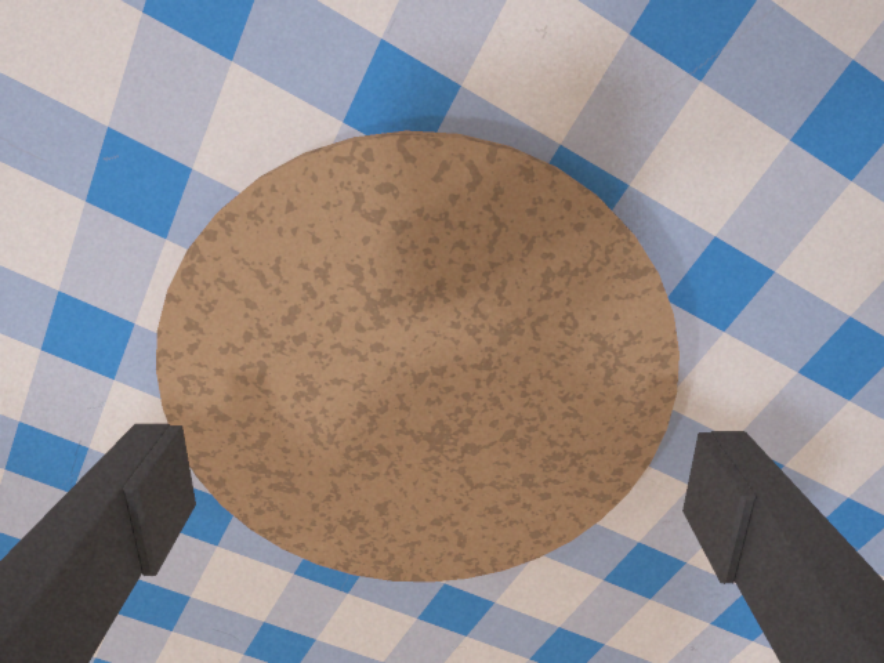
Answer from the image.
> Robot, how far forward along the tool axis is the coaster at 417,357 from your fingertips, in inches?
1.2 inches
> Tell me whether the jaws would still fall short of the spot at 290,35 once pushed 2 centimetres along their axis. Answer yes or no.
Yes
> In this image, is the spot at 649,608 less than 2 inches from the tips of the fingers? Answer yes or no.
No
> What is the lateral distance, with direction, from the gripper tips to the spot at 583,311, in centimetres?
Right: 2.5 centimetres
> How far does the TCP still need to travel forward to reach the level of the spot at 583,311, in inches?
1.2 inches
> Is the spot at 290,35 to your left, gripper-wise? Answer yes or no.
Yes
